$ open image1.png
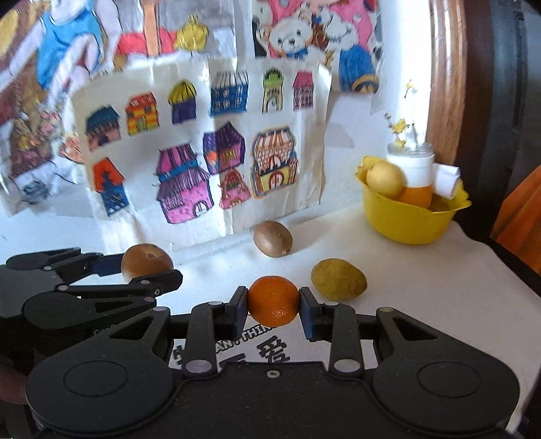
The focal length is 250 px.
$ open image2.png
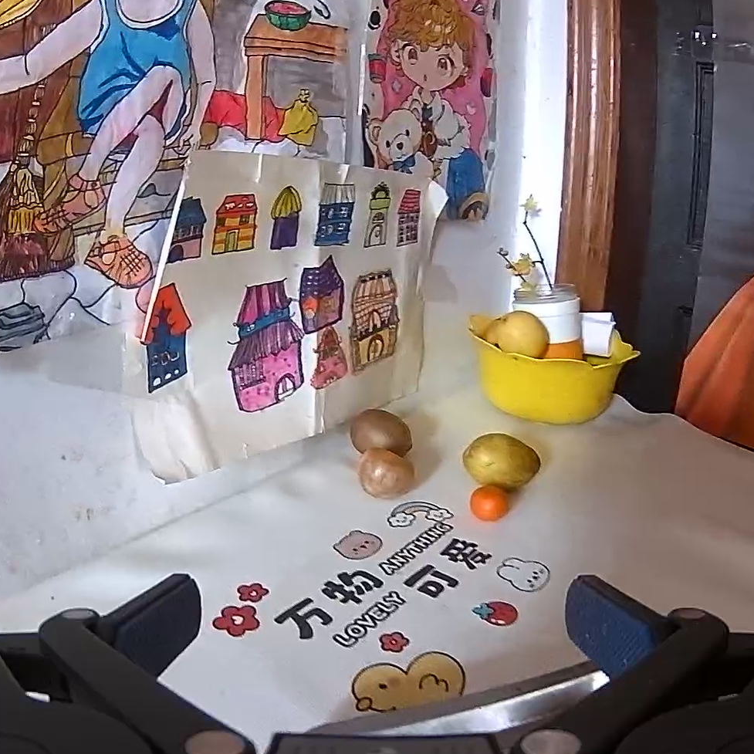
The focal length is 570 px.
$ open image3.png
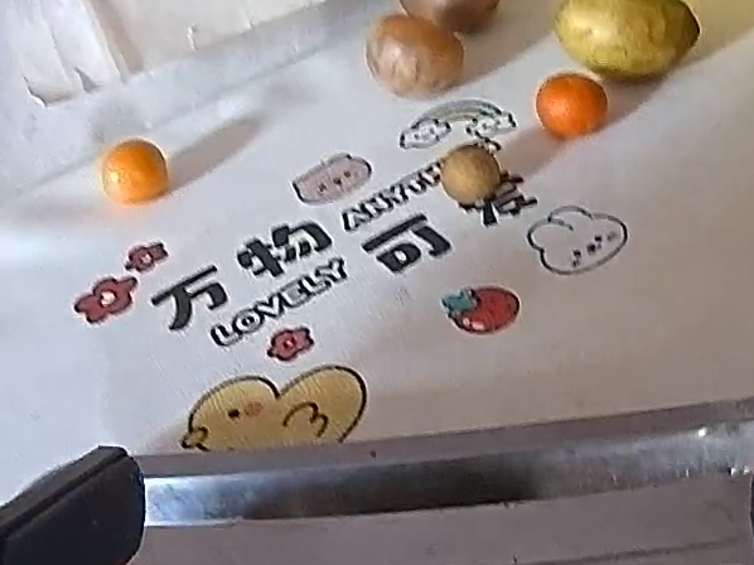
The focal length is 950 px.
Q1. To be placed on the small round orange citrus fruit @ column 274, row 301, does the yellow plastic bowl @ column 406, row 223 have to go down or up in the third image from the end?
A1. down

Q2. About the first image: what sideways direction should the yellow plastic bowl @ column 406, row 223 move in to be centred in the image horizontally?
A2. left

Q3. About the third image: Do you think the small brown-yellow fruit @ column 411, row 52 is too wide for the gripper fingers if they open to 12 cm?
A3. nope

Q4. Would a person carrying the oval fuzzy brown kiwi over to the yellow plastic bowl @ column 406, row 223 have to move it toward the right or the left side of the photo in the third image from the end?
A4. right

